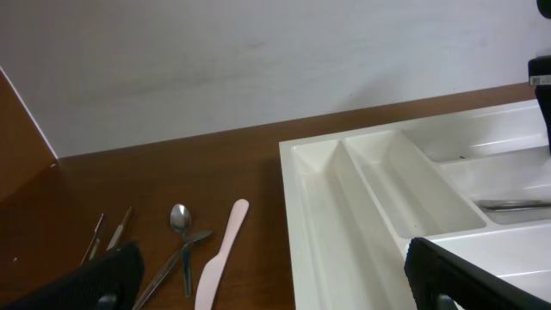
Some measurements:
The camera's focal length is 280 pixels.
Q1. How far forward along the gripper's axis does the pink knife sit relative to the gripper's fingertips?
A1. About 142 mm

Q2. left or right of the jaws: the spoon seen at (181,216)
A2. Left

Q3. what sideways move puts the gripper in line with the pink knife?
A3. Left by 70 mm

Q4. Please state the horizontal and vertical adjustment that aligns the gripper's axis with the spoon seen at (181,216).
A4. Left by 126 mm and down by 162 mm

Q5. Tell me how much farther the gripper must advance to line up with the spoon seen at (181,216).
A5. About 225 mm

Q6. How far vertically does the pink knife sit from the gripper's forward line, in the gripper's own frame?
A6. Down by 176 mm

